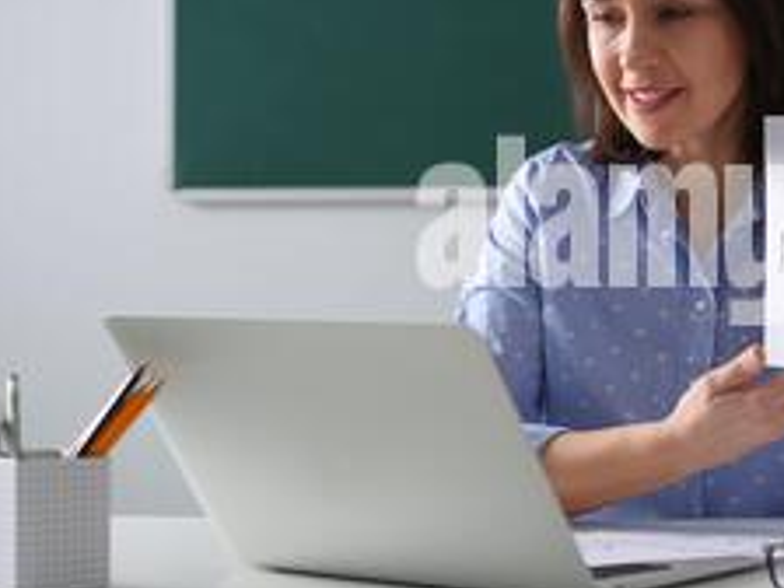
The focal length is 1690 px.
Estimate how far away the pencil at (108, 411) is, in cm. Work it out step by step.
Edges: (145, 366), (75, 457)
Real span across the view ~ 6.9 cm
Span in the image = sqrt((145 - 75)**2 + (457 - 366)**2) = 115 px
Depth = focal length * real span / span in the image = 1690 * 6.9 / 115 = 101.4 cm
